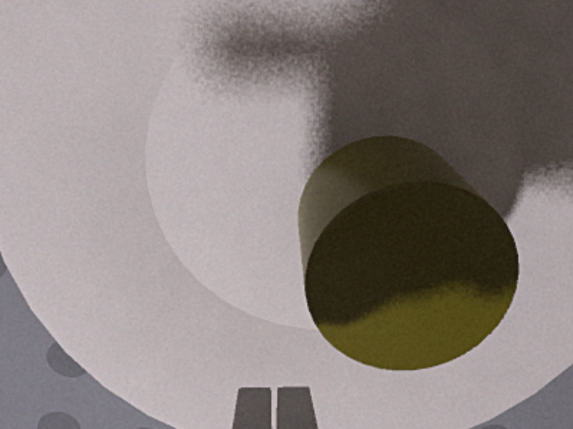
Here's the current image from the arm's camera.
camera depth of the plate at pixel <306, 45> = 15cm
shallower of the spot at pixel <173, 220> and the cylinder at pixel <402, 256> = the cylinder at pixel <402, 256>
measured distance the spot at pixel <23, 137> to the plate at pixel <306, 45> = 8cm
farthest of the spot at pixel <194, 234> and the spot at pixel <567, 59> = the spot at pixel <194, 234>
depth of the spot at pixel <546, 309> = 18cm
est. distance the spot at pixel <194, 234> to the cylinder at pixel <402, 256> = 7cm
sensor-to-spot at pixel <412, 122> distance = 16cm
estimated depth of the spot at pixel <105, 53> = 15cm
